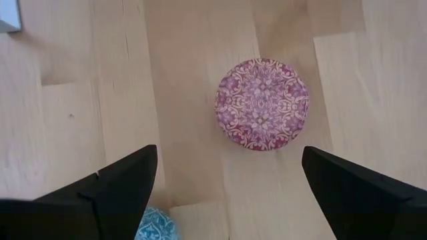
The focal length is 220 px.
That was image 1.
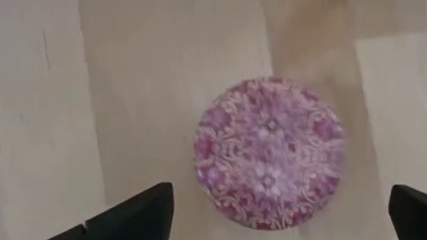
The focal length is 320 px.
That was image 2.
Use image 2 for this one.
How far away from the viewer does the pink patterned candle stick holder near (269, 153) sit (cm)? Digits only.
13.2
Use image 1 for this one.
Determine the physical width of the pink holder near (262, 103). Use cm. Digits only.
6.0
